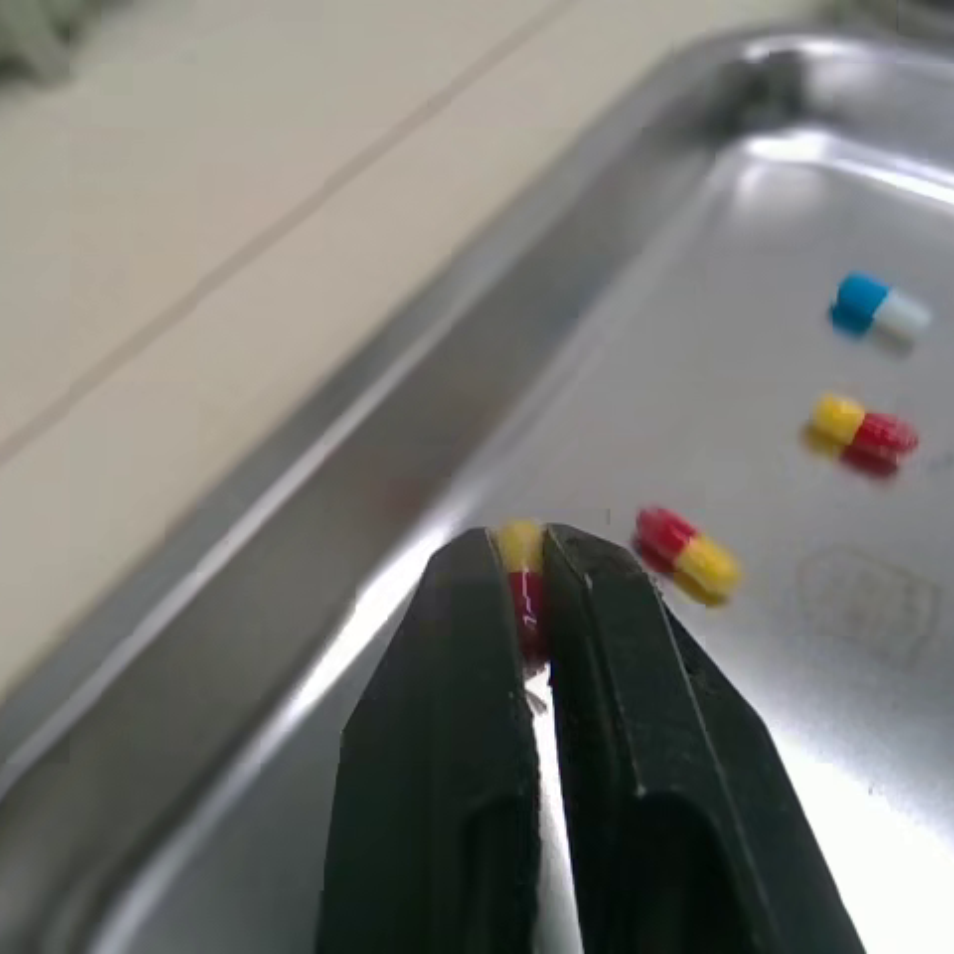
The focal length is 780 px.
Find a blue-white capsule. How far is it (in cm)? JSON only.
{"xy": [863, 307], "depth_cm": 17.2}
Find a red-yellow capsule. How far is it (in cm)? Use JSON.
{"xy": [686, 551], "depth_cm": 13.7}
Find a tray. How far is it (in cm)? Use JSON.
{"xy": [625, 348], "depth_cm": 17.5}
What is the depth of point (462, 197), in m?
0.209
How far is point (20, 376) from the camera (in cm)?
18.1
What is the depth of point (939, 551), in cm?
14.1
